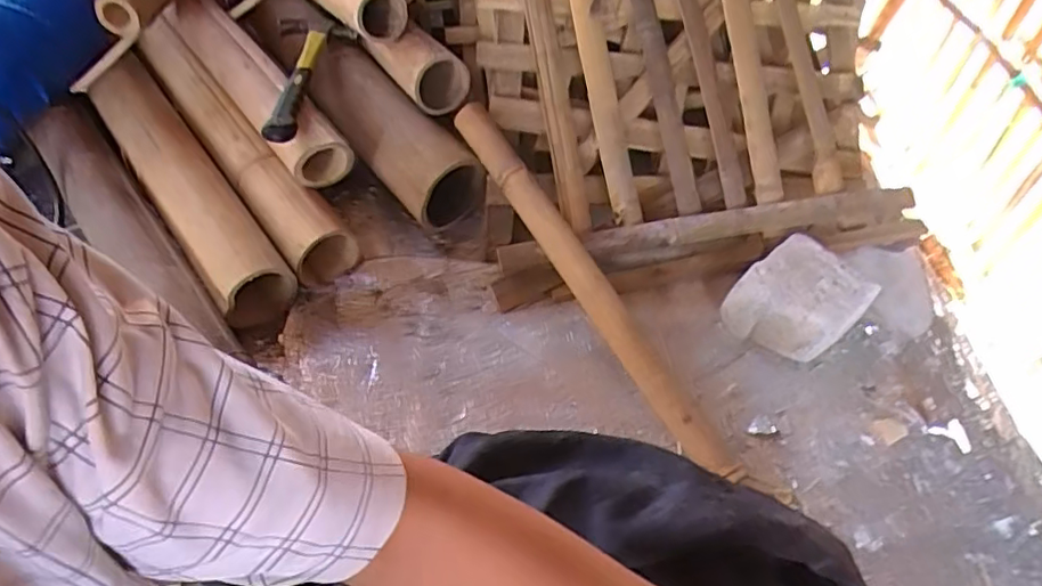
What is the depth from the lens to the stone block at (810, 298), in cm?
76.8
